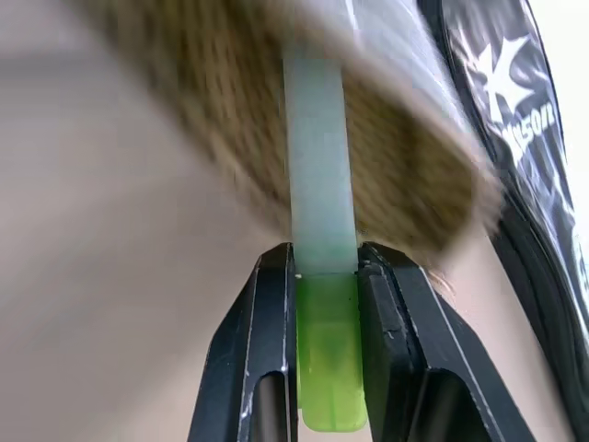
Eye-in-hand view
Quick one: the pale green marker @ 317,184 or pixel 217,72, which is farther out from the camera?

Pixel 217,72.

what depth is pixel 415,339 at
A rough figure will do.

6 cm.

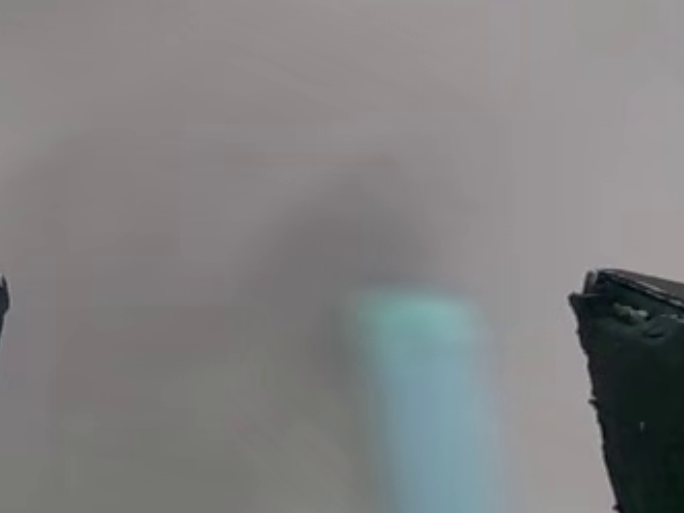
what depth is pixel 583,321 at
A rough figure will do.

10 cm.

